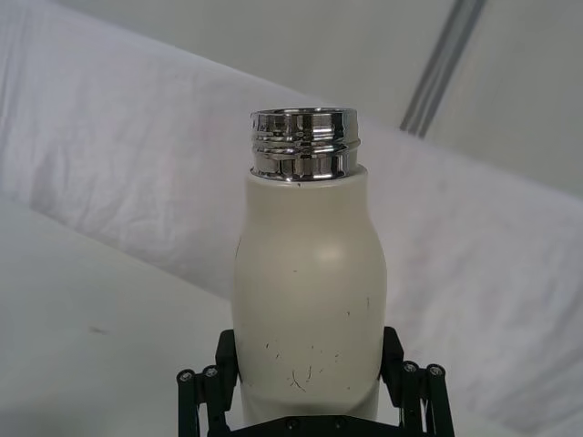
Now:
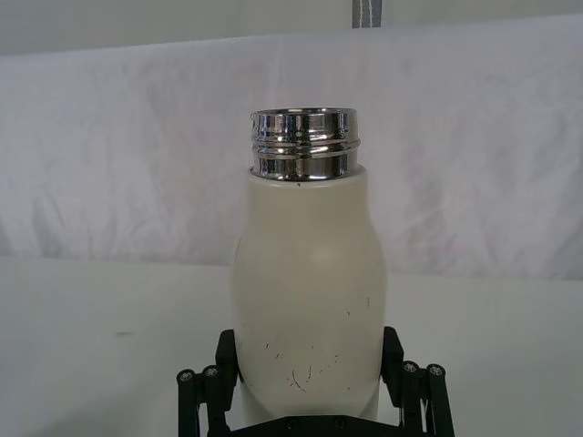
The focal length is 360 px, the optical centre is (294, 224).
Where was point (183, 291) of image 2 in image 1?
[165, 304]
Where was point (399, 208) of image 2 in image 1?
[387, 301]
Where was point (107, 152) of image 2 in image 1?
[142, 140]
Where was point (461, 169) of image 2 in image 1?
[454, 289]
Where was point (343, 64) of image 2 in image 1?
[390, 159]
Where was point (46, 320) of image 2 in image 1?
[24, 286]
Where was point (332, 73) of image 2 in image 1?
[377, 162]
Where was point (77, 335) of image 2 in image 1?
[52, 314]
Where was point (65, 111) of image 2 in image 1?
[120, 88]
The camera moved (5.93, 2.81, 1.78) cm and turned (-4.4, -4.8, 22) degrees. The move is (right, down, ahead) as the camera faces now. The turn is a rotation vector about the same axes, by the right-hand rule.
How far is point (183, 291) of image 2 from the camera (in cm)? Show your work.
In image 1: (165, 304)
Lens distortion: small
With the camera's turn undone = (165, 304) rotated by (4.4, 4.8, -22) degrees = (232, 310)
Shift in x = 232 − 183 = 49 px
Pixels from centre = 232 − 294 = -62 px
Depth = (focal length × move right − pixels from centre × move ahead) / shift = (360 × 5.93 − (-62) × 1.78) / 49 = (2134.8 − (-110.36)) / 49 = 2245.16 / 49 = 45.8 cm
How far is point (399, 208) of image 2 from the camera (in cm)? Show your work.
In image 1: (387, 301)
Lens distortion: small
With the camera's turn undone = (387, 301) rotated by (4.4, 4.8, -22) degrees = (436, 228)
Shift in x = 436 − 399 = 37 px
Pixels from centre = 436 − 294 = 142 px
Depth = (focal length × move right − pixels from centre × move ahead) / shift = (360 × 5.93 − 142 × 1.78) / 37 = (2134.8 − 252.76) / 37 = 1882.04 / 37 = 50.9 cm
